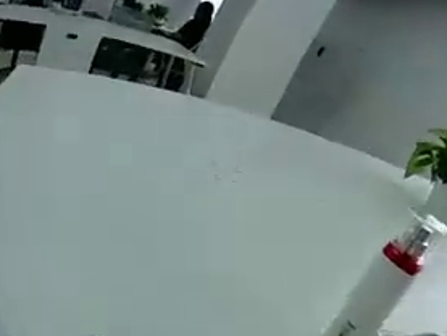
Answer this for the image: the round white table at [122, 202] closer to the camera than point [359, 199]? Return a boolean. True
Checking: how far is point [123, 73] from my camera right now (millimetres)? Estimated at 3176 millimetres.
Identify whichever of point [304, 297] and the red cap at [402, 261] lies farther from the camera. I think point [304, 297].
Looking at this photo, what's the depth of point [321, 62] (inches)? Point [321, 62] sits about 138 inches away.
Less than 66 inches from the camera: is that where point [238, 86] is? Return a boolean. False
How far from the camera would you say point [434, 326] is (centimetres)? The depth is 39 centimetres.
